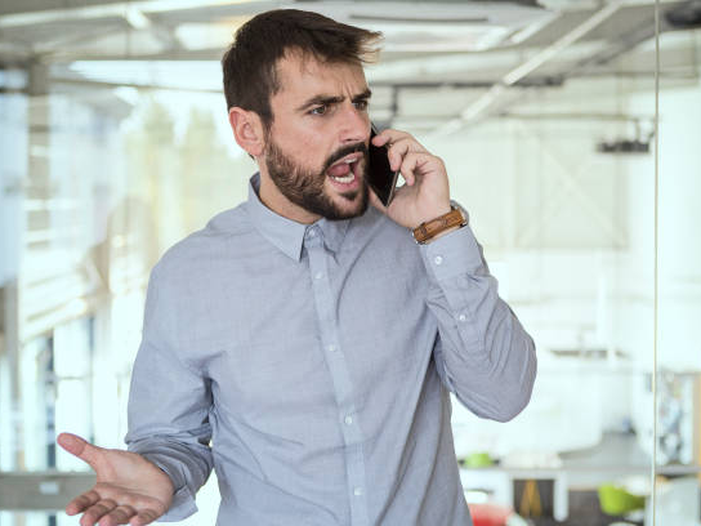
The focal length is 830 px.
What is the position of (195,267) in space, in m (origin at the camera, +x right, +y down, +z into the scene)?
(-0.24, 0.01, 1.27)

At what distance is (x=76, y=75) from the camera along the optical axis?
10.3ft

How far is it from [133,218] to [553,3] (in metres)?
1.90

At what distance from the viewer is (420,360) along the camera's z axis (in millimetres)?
1237

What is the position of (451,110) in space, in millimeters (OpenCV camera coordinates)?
(417, -630, 3412)

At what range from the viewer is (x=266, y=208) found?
129 cm

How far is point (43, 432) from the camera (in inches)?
129

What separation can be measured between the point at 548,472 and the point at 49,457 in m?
2.05

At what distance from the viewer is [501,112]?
3.49 metres

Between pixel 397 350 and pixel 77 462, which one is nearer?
pixel 397 350

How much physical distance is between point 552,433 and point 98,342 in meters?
1.92

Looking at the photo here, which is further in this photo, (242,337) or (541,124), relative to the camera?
(541,124)

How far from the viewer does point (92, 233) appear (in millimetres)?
3271

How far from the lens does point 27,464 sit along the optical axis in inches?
131

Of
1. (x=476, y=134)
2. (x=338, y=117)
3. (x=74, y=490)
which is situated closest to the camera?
(x=338, y=117)

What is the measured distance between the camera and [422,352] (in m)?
1.24

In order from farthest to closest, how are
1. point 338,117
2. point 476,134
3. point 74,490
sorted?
point 476,134 → point 74,490 → point 338,117

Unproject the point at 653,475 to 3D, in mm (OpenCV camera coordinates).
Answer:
(535, 374, 1451)

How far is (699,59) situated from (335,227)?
2.83 meters

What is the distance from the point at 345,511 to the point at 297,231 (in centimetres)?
41

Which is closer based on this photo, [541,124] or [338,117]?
[338,117]

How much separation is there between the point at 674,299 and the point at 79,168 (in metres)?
2.53

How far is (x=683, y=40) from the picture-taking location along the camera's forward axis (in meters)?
3.50
